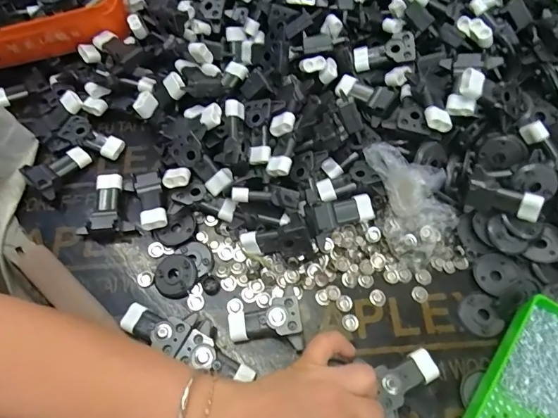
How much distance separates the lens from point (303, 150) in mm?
444

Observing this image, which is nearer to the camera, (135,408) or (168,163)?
(135,408)

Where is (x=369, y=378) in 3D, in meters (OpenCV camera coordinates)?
(0.065, 0.122, 0.302)

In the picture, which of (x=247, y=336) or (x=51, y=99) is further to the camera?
(x=51, y=99)

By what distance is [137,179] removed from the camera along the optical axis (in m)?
0.447

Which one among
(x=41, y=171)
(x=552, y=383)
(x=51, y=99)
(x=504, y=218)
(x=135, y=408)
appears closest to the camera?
(x=135, y=408)

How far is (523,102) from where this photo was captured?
413 mm

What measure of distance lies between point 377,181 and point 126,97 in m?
0.313

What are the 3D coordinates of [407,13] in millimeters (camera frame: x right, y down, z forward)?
(138, -209, 449)

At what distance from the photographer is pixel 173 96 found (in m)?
0.468

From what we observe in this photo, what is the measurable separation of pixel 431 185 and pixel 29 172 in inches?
16.09

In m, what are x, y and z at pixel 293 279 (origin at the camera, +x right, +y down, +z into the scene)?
(0.014, 0.068, 0.404)

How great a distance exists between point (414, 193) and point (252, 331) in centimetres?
19.1

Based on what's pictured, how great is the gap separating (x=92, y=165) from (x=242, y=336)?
26.3 cm

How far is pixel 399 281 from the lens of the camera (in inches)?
15.98

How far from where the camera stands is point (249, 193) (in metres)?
0.413

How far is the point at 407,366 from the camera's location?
355 mm

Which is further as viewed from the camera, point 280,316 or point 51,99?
point 51,99

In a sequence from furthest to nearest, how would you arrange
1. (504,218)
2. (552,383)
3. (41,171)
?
(41,171), (504,218), (552,383)

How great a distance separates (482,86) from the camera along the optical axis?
0.395 meters

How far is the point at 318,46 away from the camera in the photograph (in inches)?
17.98

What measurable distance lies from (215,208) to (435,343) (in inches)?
9.73

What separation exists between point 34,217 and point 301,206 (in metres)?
0.288
